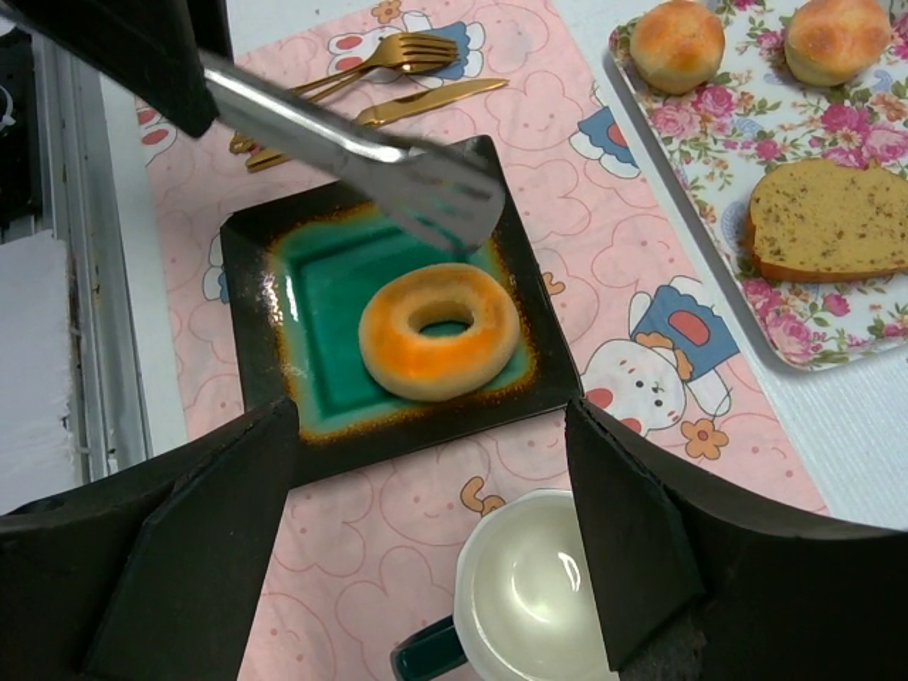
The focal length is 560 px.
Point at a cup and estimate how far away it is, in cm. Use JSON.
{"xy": [525, 623], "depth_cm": 22.2}
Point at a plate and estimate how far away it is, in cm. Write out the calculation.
Position in the image: (309, 254)
Edges: (238, 357), (537, 268)
Span in pixels = sqrt((537 - 238)**2 + (357 - 268)**2) = 312 px
Real span ~ 20.6 cm
Distance from the camera = focal length * real span / span in pixels = 560 * 20.6 / 312 = 37.0 cm
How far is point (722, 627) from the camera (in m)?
0.068
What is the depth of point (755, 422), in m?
0.334
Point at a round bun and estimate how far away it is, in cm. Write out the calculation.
Position in the image: (678, 36)
Edges: (638, 67), (720, 23)
Span in pixels = sqrt((720 - 638)**2 + (67 - 23)**2) = 93 px
Real span ~ 6.2 cm
Distance from the camera = focal length * real span / span in pixels = 560 * 6.2 / 93 = 37.3 cm
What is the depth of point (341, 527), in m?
0.344
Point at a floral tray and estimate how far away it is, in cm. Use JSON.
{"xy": [748, 121], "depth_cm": 39.7}
